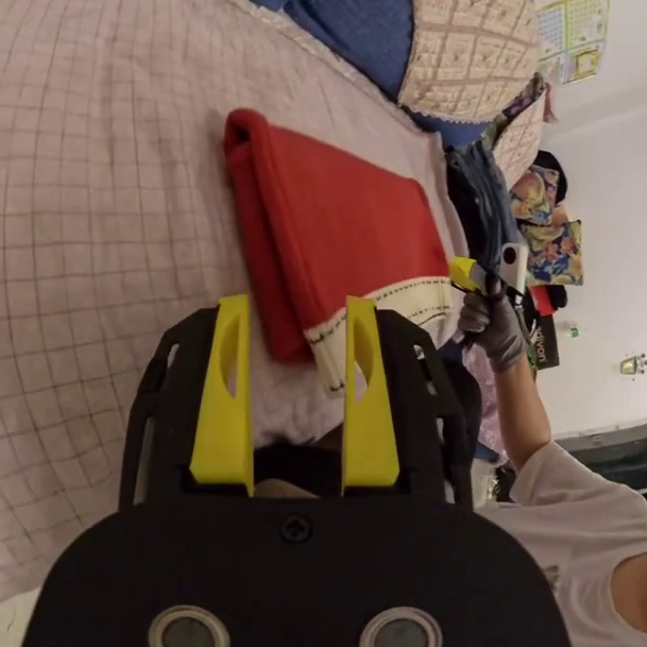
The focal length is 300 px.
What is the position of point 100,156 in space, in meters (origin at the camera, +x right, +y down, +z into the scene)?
(-0.161, -0.118, 0.155)

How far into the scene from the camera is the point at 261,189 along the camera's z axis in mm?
234

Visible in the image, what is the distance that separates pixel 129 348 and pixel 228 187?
167 millimetres

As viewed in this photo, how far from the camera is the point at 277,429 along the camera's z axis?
262mm

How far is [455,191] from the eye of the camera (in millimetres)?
900

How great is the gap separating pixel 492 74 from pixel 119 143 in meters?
1.20

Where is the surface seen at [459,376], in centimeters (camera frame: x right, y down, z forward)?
(26.1, 10.4, 54.0)

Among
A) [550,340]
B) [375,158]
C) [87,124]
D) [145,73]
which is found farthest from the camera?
[550,340]

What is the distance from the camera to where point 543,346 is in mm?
2371

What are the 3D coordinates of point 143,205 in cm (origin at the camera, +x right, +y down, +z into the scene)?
(-13.0, -8.4, 18.1)

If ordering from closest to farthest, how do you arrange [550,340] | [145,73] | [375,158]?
[145,73]
[375,158]
[550,340]

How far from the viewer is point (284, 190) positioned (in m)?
0.23

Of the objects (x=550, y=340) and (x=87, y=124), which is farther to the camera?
(x=550, y=340)

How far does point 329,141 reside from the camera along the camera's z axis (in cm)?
41.4

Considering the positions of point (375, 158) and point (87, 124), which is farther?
point (375, 158)

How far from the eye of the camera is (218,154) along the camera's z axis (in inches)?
9.41

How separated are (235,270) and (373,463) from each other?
0.21 m

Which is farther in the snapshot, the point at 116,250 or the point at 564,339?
the point at 564,339

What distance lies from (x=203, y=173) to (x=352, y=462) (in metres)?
0.25

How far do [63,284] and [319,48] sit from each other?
2.261 feet

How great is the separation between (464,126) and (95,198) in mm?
1251

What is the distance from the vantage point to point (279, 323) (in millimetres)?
249

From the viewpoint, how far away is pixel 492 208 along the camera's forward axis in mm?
850
